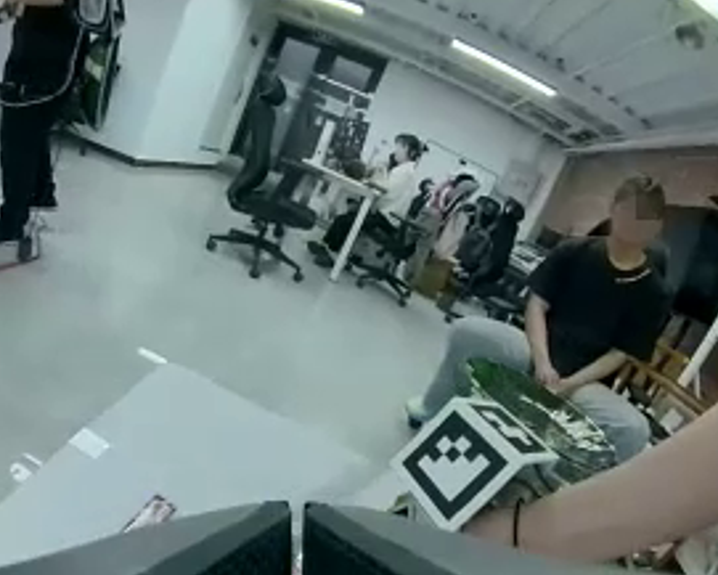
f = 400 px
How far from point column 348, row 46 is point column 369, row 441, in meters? Estimated: 4.79 meters.
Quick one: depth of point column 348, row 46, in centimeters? I'd estimate 459 centimeters.
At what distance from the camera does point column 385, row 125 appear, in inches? Its depth is about 187 inches.
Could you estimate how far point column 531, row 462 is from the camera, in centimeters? Roughly 22 centimeters from the viewpoint.
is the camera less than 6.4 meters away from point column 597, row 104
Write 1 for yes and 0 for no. 1
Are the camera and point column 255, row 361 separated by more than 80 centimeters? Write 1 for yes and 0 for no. 1
